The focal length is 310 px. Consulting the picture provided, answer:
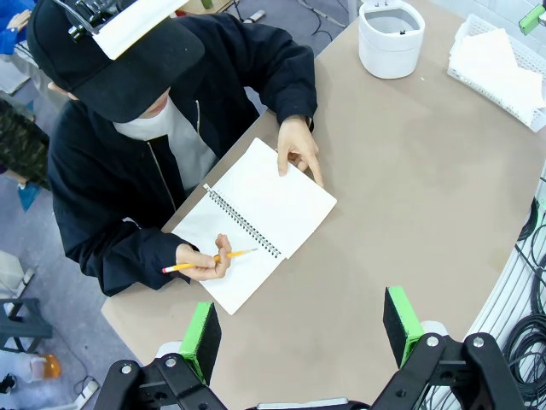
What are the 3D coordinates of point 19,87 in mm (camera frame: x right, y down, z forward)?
(-2736, -1312, 2328)

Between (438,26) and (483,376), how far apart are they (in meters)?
0.886

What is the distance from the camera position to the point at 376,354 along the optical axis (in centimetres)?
47.1

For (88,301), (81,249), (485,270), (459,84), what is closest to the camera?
(485,270)

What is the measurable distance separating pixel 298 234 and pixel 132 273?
317 mm

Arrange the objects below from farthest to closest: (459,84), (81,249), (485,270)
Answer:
1. (459,84)
2. (81,249)
3. (485,270)

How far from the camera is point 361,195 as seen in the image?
0.559 metres

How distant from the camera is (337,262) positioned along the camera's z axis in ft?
1.745

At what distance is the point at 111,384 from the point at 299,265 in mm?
479

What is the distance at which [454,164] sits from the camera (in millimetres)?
541

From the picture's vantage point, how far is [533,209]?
0.581m

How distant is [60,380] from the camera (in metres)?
1.404

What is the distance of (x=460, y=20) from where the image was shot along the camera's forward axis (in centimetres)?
64.7

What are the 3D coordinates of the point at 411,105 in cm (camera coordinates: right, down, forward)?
(30.1, -22.3, 59.5)

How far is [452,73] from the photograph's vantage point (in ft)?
1.940

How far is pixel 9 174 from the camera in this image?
1.460m

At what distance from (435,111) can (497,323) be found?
509 mm

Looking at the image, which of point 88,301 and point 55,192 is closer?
point 55,192

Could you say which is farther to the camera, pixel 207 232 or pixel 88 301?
pixel 88 301

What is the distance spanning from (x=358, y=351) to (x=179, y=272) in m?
0.346

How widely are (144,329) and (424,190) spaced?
0.616 meters

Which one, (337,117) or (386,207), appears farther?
(337,117)

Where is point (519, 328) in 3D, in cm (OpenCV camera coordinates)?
(58.6, 28.3, 52.2)
